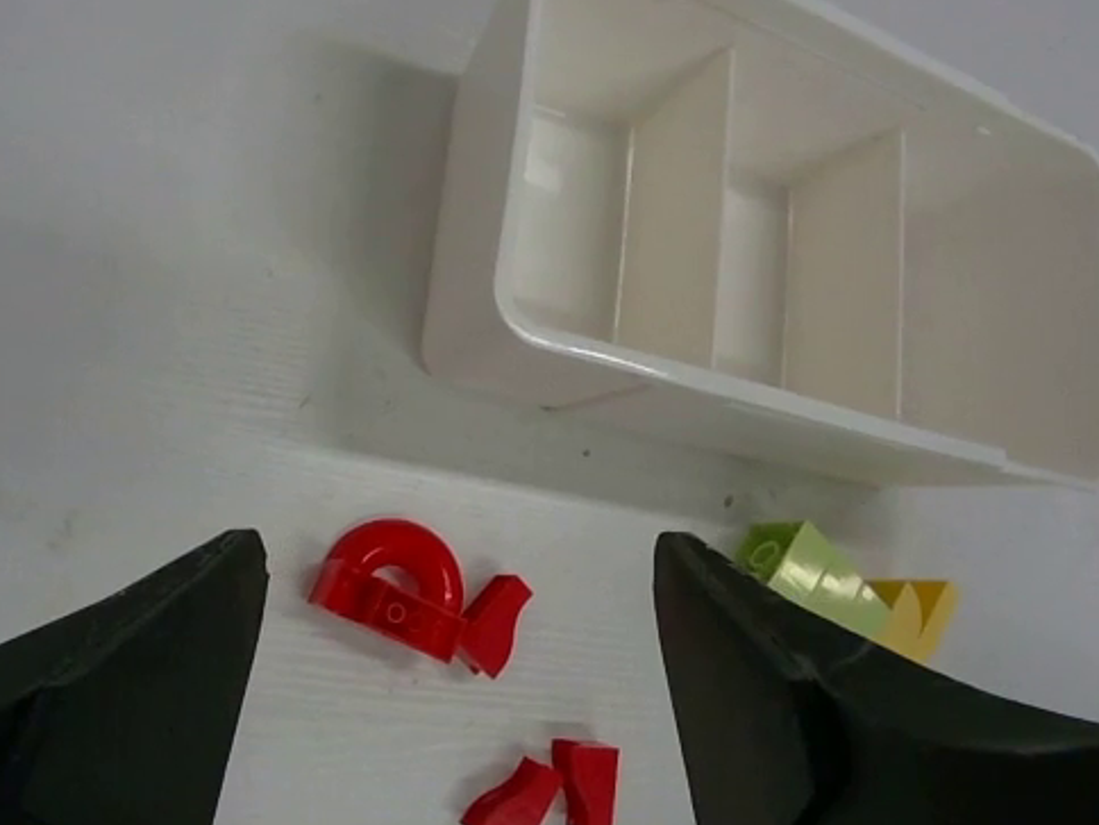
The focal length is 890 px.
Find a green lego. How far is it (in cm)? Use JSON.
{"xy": [795, 560], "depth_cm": 34.0}
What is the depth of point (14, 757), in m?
0.071
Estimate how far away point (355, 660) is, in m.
0.296
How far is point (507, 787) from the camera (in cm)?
30.7
